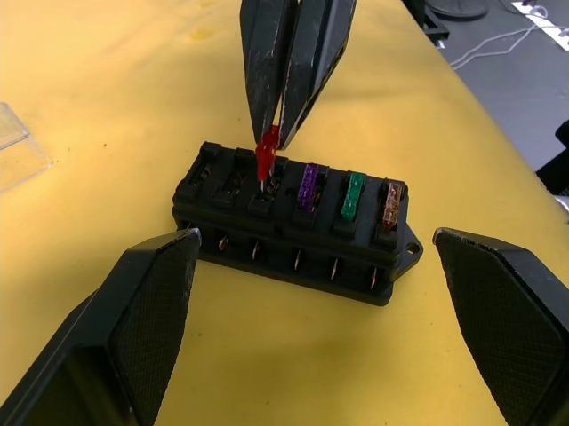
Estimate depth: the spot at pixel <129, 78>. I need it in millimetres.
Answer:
~222 millimetres
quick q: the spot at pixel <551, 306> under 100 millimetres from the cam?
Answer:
Yes
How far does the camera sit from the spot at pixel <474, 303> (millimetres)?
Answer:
~80 millimetres
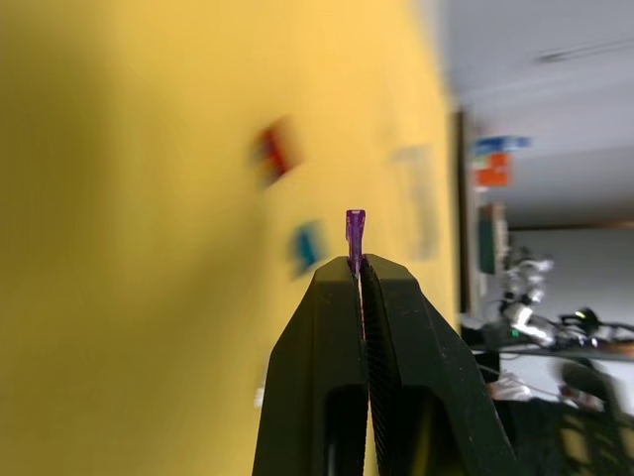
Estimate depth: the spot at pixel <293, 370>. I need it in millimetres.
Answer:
~64 millimetres
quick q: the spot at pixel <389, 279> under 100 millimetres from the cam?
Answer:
Yes
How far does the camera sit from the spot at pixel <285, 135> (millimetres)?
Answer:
~168 millimetres
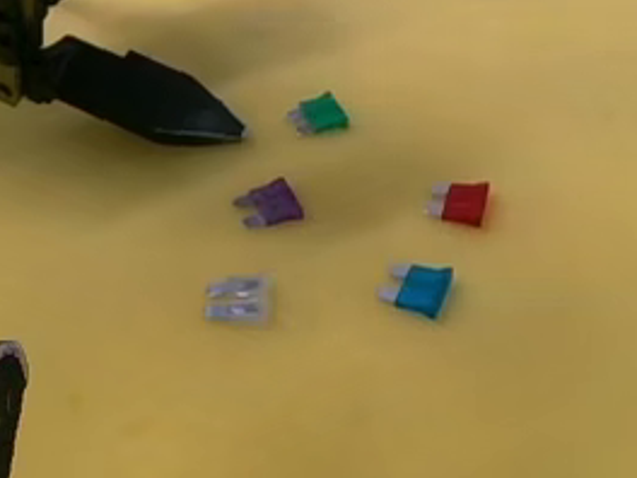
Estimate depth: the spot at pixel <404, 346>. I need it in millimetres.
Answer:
~246 millimetres
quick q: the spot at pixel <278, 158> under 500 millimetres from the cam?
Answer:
Yes
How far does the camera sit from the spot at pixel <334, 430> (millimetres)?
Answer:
~224 millimetres
